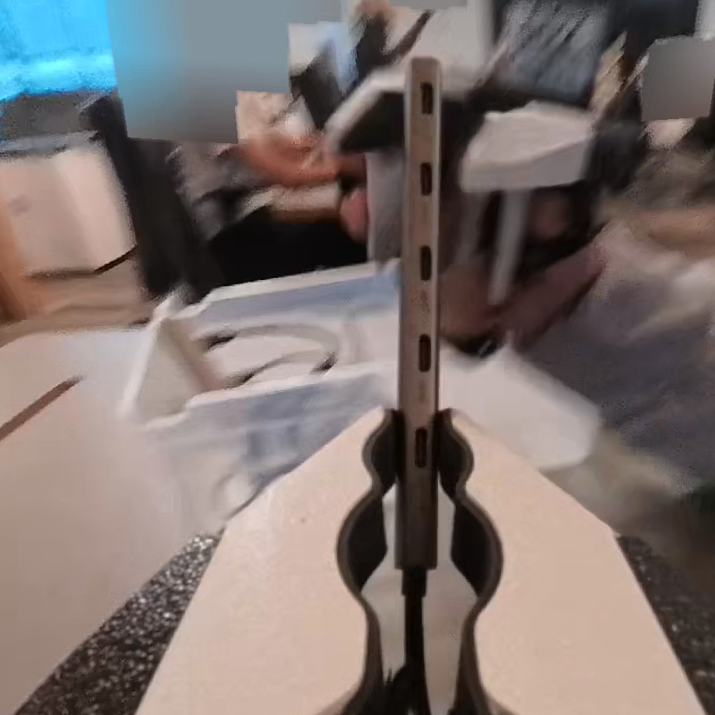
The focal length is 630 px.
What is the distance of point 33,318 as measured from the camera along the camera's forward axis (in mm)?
3665

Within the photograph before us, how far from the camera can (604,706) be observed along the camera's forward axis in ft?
0.201

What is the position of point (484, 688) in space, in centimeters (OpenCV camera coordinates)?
(1.5, 3.8, 6.5)

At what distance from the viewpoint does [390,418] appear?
0.411 ft

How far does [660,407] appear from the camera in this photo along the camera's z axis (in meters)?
0.315

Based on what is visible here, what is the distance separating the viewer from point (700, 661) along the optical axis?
0.216 feet

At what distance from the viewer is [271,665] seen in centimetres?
7.0

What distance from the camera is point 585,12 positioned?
10.77 inches

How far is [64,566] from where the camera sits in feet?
1.295

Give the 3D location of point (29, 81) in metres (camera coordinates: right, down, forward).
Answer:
(-2.240, -1.814, 5.137)

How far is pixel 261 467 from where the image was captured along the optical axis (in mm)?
376
